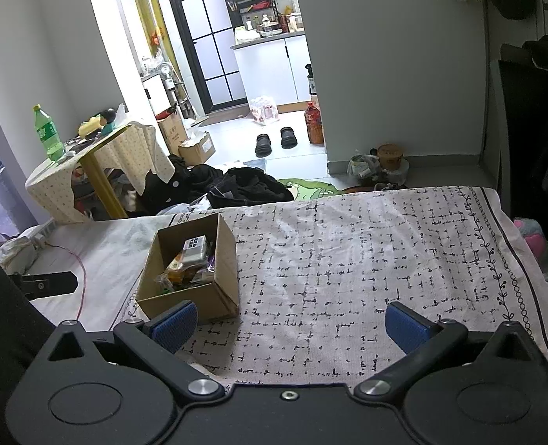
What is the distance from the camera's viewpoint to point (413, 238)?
1.629ft

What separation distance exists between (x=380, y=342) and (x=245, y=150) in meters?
1.974

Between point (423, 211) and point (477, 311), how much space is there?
258 millimetres

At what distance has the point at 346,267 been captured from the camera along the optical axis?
0.510m

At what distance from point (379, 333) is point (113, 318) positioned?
21.04 inches

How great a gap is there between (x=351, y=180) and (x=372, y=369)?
1.280 metres

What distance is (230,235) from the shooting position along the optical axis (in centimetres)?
59.6

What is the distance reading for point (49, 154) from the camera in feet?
2.851

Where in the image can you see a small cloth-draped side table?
[133,147]

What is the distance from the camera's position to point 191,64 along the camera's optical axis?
291.0 cm

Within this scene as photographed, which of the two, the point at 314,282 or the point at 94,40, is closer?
the point at 314,282

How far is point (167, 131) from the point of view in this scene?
6.471 ft

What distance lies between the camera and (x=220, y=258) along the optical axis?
0.491 metres

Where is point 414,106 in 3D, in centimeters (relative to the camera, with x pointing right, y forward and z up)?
(70.4, 128.6, 59.9)

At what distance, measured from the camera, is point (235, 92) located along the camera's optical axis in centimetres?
309.7

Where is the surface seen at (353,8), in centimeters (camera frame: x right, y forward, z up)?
(34.6, 104.1, 98.6)

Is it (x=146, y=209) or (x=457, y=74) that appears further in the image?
(x=146, y=209)
